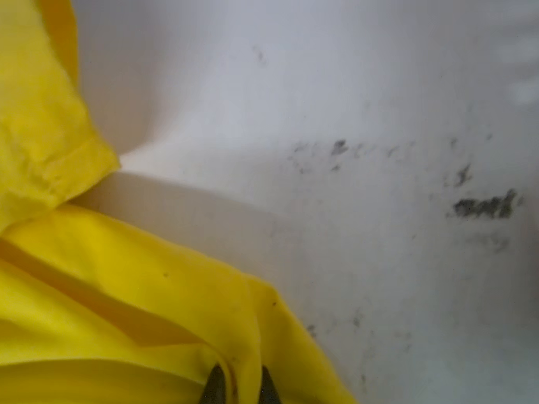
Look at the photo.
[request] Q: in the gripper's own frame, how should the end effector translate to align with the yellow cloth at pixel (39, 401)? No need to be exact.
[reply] The offset is 7 cm to the left and 0 cm down.
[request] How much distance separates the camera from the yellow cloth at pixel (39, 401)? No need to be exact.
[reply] 9 cm from the camera.
